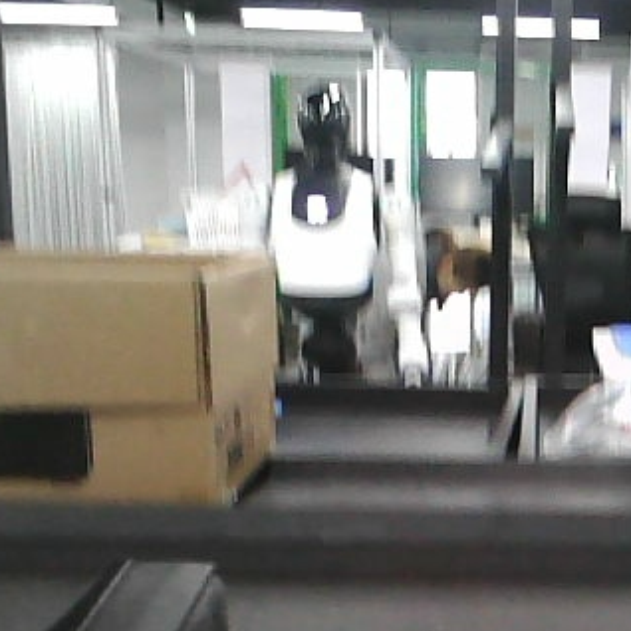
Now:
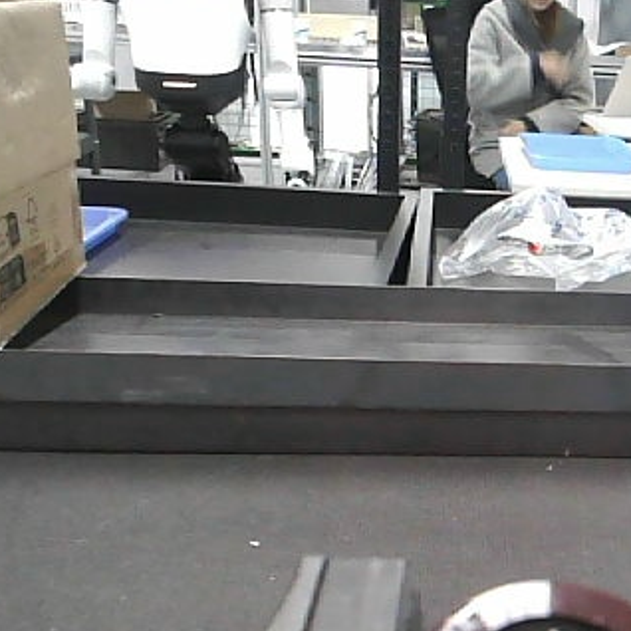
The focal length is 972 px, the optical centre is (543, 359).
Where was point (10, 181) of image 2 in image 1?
[239, 385]
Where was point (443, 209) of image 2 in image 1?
[545, 397]
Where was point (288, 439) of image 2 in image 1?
[442, 568]
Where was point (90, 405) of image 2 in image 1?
[299, 542]
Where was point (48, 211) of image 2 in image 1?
[257, 406]
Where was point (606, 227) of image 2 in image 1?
out of view
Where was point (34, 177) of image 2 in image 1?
[251, 382]
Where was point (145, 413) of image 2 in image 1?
[338, 548]
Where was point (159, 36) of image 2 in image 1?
[306, 262]
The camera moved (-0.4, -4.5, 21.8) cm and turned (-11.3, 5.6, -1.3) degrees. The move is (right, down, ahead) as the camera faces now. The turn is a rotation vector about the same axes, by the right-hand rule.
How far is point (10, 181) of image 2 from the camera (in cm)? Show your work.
Same point in image 1: (239, 385)
Lens distortion: small
Corrected for the turn = (239, 385) rotated by (11.3, -5.6, 1.3) degrees = (127, 180)
Parallax in x = 127 - 10 = 117 px
Pixels from centre = 127 - 543 = -416 px
Depth = (focal length × move right - pixels from centre × move ahead) / parallax = (972 × (-0.4) - (-416) × 21.8) / 117 = (-388.8 - (-9068.8)) / 117 = 8680 / 117 = 74.2 cm
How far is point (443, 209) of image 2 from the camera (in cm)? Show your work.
Same point in image 1: (545, 397)
Lens distortion: small
Corrected for the turn = (545, 397) rotated by (11.3, -5.6, 1.3) degrees = (450, 203)
Parallax in x = 450 - 443 = 7 px, too small to triangulate
Estimated depth ≈ 151.9 cm
